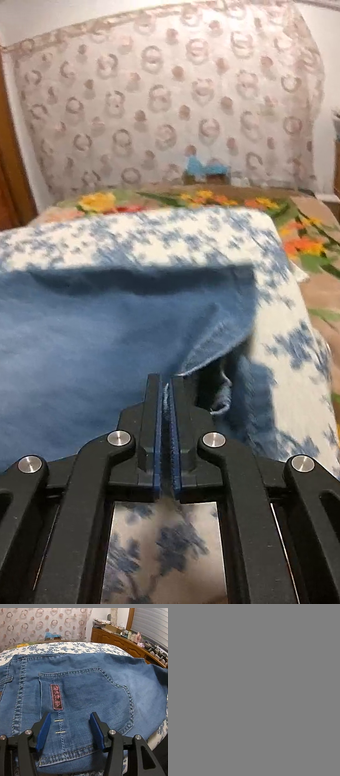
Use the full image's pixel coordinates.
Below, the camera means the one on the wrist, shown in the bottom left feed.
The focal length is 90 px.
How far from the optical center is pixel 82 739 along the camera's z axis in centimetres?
9.5

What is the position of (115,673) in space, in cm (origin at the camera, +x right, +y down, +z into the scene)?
(7.8, -4.4, 21.4)

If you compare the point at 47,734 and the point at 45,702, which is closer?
the point at 47,734

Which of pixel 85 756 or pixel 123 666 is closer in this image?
pixel 85 756

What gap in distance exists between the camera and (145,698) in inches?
6.60

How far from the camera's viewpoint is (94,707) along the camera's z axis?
136mm

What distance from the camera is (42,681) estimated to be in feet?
0.482

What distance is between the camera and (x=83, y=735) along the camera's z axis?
9.9 cm

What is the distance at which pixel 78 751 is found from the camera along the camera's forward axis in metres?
0.084

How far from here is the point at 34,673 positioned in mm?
151

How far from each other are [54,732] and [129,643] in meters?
1.609

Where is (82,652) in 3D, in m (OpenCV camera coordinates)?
(0.000, -0.146, 0.321)

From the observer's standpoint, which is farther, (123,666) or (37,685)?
(123,666)

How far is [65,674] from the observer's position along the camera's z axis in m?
0.170

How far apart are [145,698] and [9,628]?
2.209 meters

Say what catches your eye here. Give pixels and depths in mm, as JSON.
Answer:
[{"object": "blue-flowered white quilt", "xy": [65, 647], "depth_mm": 334}]

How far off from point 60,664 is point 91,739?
0.155 m

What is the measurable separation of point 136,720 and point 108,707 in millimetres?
56
